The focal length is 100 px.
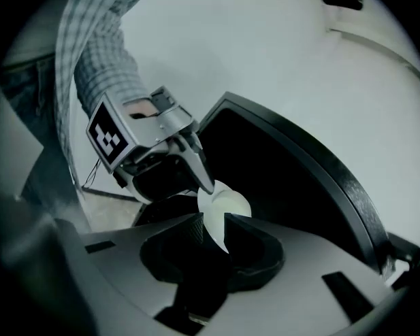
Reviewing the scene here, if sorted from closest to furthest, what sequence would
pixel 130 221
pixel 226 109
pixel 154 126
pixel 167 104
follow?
pixel 154 126 → pixel 167 104 → pixel 226 109 → pixel 130 221

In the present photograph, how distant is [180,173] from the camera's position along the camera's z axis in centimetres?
14.9

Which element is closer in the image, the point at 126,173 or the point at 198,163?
the point at 126,173

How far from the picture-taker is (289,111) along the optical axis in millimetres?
496

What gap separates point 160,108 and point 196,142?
0.07m

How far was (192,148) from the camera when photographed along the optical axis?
0.467 feet

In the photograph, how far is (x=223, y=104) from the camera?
0.18 meters

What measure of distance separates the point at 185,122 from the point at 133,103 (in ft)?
0.20

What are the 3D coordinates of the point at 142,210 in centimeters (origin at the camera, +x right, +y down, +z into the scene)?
(-27.6, 17.8, 36.3)

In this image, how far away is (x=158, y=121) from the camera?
0.295ft

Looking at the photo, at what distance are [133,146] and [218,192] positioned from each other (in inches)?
5.50

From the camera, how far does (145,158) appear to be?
0.270 ft

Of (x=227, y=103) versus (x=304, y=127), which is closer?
(x=227, y=103)

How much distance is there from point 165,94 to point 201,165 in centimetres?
11.4

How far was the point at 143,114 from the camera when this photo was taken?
8.7cm

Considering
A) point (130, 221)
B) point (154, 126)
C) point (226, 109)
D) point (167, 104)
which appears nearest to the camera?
point (154, 126)

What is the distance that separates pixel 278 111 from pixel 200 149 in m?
0.75

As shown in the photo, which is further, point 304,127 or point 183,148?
point 304,127

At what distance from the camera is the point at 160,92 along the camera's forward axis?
0.12m

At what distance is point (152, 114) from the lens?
3.81 inches

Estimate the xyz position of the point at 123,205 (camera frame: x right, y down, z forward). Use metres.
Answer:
(-0.799, 0.353, 0.762)

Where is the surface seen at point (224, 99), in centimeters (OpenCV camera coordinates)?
(2.9, -13.4, 17.7)

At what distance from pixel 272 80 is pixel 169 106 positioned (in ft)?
2.52
